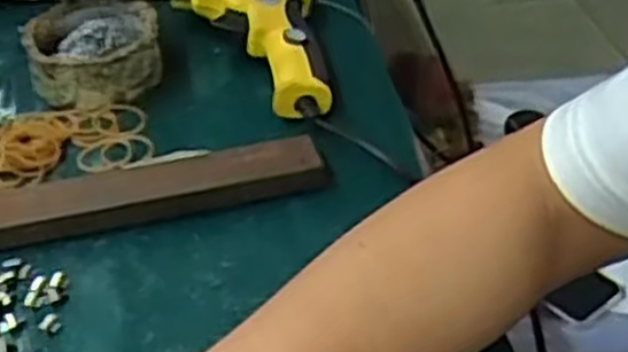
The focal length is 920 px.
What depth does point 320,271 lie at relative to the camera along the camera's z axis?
1.190ft

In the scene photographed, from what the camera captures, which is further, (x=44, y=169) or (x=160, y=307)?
(x=44, y=169)

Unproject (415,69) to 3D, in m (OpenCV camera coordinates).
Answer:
(0.118, -0.125, 1.091)

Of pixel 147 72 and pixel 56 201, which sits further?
pixel 147 72

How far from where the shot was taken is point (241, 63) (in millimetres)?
590

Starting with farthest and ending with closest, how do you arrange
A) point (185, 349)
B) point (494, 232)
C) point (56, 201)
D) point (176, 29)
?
point (176, 29)
point (56, 201)
point (185, 349)
point (494, 232)

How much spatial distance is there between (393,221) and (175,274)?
0.124 metres

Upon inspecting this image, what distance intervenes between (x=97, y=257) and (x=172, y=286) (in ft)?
0.149

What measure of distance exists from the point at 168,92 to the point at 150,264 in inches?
6.18

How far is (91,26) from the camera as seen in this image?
22.71 inches

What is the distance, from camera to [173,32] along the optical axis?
24.78 inches

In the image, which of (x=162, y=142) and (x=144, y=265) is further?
(x=162, y=142)

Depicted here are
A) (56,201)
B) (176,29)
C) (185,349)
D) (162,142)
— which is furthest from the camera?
(176,29)

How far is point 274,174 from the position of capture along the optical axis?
479 millimetres

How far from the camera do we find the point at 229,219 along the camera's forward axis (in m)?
0.477

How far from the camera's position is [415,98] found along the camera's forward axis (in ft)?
3.494

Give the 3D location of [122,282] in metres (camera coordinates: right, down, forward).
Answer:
(-0.092, 0.051, 0.438)

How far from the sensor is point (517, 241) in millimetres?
368

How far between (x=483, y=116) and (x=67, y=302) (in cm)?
80.1

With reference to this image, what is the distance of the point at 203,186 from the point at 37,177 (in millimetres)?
105

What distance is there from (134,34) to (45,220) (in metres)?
0.182

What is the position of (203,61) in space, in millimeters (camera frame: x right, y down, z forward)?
(-72, -75, 599)

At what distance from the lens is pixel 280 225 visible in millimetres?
468
